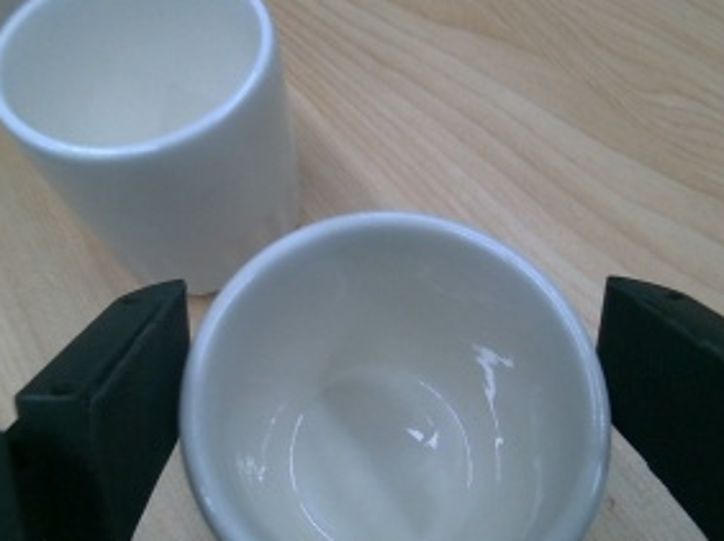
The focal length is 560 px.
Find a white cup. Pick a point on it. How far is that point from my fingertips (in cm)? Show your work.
Where the fingertips would meet: at (389, 303), depth: about 11.2 cm
White cup: at (137, 85), depth: about 15.2 cm
Ahead = object depth - fingertip depth = 15.2 - 11.2 = 4.0 cm
Right of the fingertips: about -6.6 cm
Down from the fingertips: about -5.7 cm
Distance = sqrt(ahead^2 + right^2 + down^2) = sqrt(4.0^2 + (-6.6)^2 + (-5.7)^2) = 9.6 cm
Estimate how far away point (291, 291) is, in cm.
9.9
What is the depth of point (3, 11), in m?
0.160
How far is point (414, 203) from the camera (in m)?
0.180
